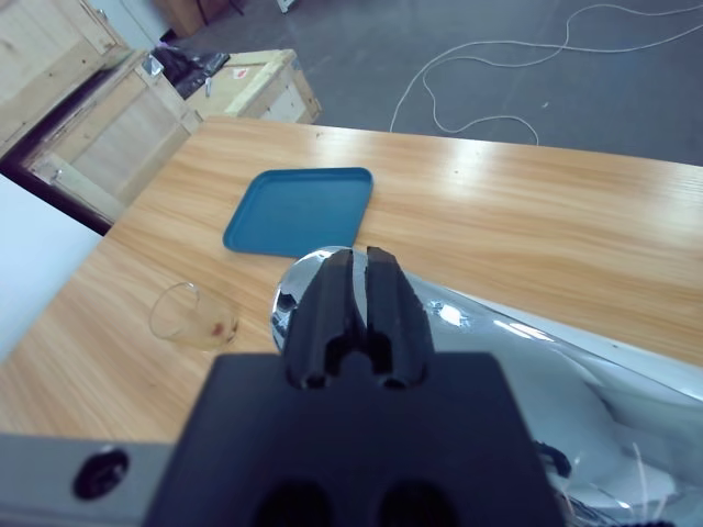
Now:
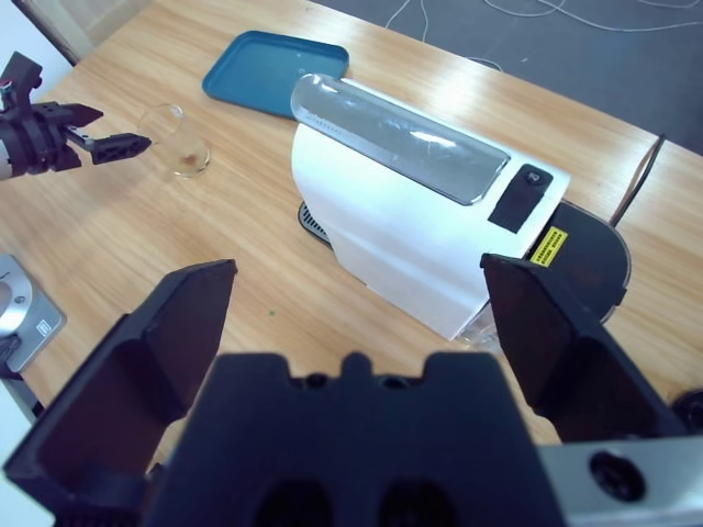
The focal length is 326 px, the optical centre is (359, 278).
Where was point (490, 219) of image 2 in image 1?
out of view
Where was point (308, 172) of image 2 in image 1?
hidden
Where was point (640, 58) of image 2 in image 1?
[672, 71]
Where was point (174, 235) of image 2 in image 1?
hidden
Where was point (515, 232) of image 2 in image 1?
out of view
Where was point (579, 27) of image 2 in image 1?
[593, 59]
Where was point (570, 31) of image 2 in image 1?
[585, 65]
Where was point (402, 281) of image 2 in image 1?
out of view
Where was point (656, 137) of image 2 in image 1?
out of view
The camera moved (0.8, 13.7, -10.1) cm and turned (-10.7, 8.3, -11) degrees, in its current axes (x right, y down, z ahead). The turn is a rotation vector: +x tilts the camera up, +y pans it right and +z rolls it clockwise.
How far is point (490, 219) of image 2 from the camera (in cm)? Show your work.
Match in image 1: out of view, so can't triangulate
Estimated depth ≈ 20.3 cm
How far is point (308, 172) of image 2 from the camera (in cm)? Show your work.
Match in image 1: hidden, so can't triangulate
Estimated depth ≈ 26.3 cm
